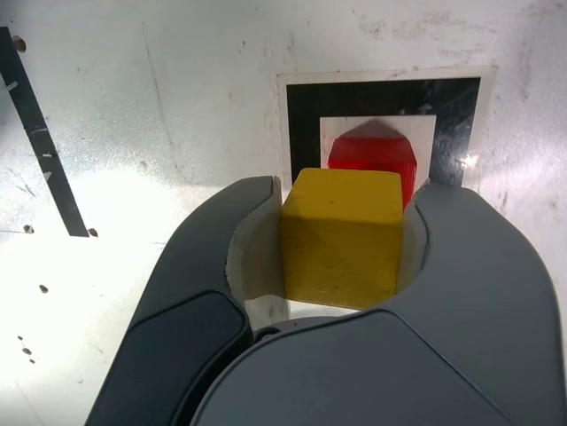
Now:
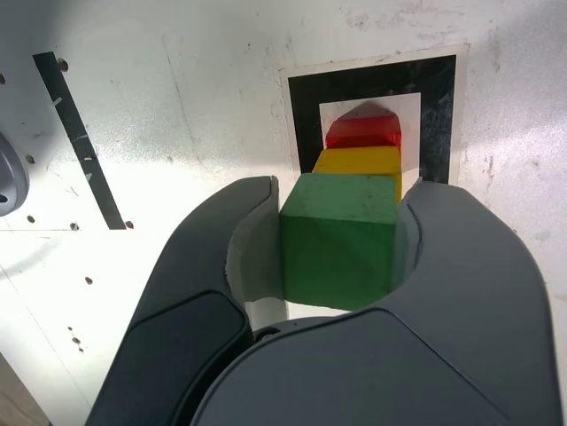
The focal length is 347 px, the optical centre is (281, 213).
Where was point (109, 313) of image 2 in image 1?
[66, 325]
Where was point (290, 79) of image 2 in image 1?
[288, 86]
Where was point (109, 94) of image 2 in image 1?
[75, 84]
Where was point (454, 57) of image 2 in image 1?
[478, 79]
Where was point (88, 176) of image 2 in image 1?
[46, 174]
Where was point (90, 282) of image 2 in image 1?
[45, 291]
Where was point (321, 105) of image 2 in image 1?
[322, 119]
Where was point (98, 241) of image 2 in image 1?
[56, 247]
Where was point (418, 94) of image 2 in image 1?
[433, 117]
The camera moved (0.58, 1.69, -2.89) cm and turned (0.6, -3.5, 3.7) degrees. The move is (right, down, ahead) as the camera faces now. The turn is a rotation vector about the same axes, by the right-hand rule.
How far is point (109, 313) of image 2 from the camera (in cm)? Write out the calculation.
Same point in image 1: (66, 325)
Lens distortion: small
Without the rotation = (66, 325) rotated by (-0.6, 3.5, -3.7) degrees = (101, 338)
Shift in y = 338 - 313 = 25 px
Pixels from centre = 338 - 213 = 125 px
Depth = (focal length * move down - pixels from centre * move ahead) / shift = (347 * 1.69 - 125 * (-2.89)) / 25 = (586.43 - (-361.25)) / 25 = 947.68 / 25 = 37.9 cm
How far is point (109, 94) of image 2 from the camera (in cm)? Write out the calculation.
Same point in image 1: (75, 84)
Lens distortion: small
Without the rotation = (75, 84) rotated by (-0.6, 3.5, -3.7) degrees = (96, 105)
Shift in x = 96 - 109 = -13 px
Pixels from centre = 96 - 281 = -185 px
Depth = (focal length * move right - pixels from centre * move ahead) / shift = (347 * 0.58 - (-185) * (-2.89)) / (-13) = (201.26 - 534.65) / (-13) = -333.39 / (-13) = 25.6 cm
